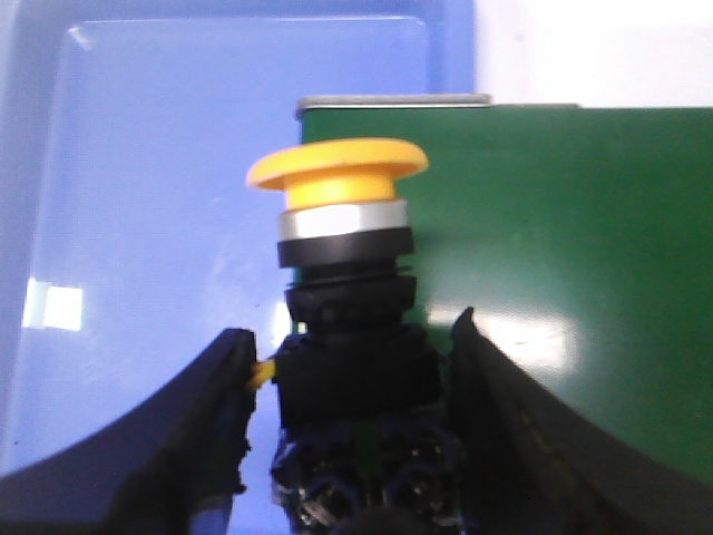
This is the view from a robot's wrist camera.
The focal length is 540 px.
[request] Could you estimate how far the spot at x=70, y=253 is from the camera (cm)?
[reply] I'd estimate 30.5 cm.
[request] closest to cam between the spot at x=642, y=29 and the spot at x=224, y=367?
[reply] Should be the spot at x=224, y=367.
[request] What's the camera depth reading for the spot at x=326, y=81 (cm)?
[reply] It's about 30.2 cm away.
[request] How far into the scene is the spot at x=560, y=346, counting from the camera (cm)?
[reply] Approximately 19.9 cm.
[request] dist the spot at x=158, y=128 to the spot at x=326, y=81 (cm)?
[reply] 9.9 cm
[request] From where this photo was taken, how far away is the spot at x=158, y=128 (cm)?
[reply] Approximately 31.1 cm.
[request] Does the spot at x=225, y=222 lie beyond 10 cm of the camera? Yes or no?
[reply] yes
